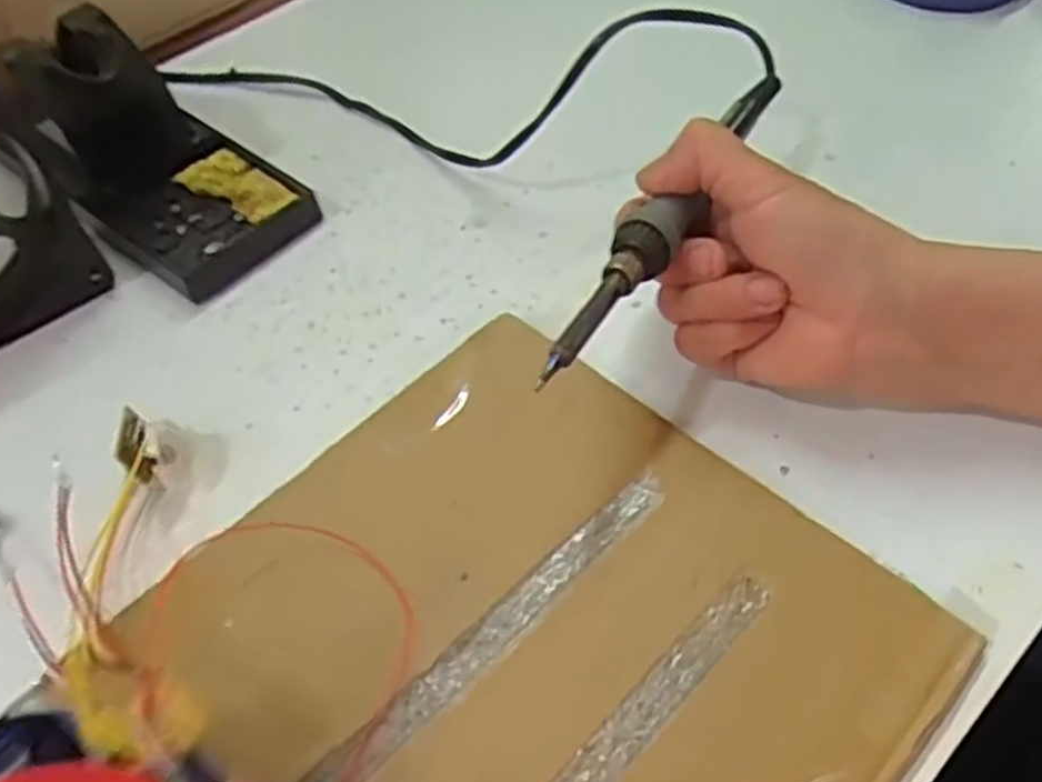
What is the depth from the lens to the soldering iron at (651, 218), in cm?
31.6
